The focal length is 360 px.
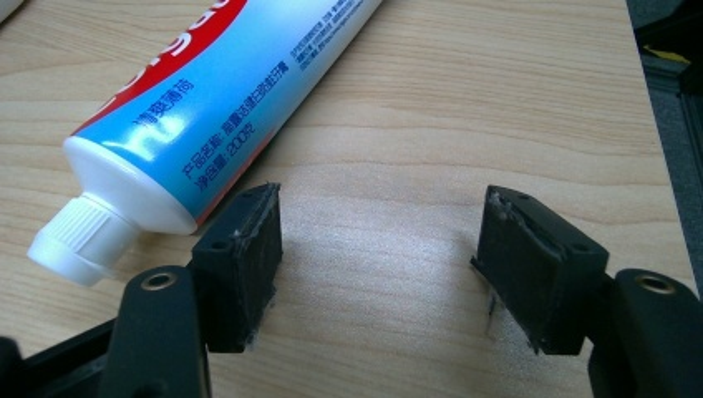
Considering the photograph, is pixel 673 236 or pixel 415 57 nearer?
pixel 673 236

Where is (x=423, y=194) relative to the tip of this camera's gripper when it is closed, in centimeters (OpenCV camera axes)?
(1.5, -0.8, 0.6)

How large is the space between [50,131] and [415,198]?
0.440ft

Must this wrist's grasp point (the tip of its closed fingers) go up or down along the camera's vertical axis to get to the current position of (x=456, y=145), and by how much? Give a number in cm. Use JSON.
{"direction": "up", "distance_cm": 2.6}

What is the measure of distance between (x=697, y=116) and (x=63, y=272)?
1.428 m

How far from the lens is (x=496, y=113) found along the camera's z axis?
0.135m

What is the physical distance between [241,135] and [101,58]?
9.8 cm

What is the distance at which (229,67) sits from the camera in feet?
0.330

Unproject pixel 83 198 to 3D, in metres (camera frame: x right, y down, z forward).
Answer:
(-0.066, 0.000, 0.089)

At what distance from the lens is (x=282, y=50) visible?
0.362ft

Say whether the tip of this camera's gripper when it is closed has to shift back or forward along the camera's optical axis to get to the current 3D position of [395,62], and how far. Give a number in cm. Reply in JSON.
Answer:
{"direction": "forward", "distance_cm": 3.6}

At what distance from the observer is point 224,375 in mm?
93

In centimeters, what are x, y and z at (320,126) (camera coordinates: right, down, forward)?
(-1.1, -2.6, 13.2)

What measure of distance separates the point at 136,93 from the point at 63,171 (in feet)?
0.188

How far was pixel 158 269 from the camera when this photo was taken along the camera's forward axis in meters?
0.065

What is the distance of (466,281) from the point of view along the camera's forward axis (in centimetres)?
10.5

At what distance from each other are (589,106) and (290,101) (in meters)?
0.113

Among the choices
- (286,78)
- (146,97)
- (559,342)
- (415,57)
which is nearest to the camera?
(559,342)

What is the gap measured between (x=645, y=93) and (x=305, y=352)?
158 millimetres

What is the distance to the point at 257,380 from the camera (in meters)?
0.092

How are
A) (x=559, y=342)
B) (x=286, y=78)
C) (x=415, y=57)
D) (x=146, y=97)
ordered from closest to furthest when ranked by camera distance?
1. (x=559, y=342)
2. (x=146, y=97)
3. (x=286, y=78)
4. (x=415, y=57)

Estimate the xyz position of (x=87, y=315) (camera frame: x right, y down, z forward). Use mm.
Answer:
(-74, 33, 100)

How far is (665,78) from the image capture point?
107.6 centimetres

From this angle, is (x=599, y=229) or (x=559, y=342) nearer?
(x=559, y=342)

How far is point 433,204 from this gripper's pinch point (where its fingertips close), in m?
0.019

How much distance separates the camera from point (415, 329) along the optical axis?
98 millimetres
